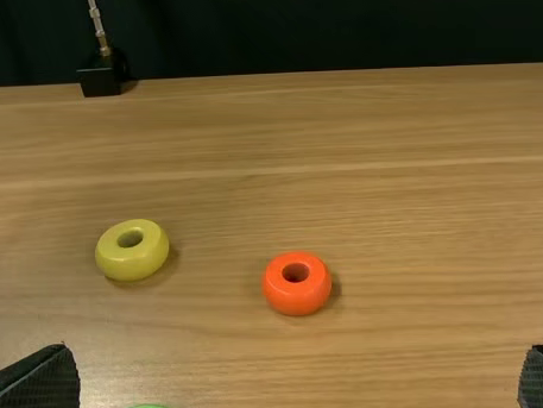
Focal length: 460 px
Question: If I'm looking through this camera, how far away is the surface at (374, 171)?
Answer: It's roughly 405 millimetres from the lens.

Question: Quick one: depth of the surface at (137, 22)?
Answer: Around 659 millimetres.

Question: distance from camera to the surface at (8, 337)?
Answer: I'd say 290 millimetres.

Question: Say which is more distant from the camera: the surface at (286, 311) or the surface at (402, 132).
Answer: The surface at (402, 132) is farther.

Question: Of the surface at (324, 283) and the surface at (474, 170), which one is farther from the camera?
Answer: The more distant is the surface at (474, 170).

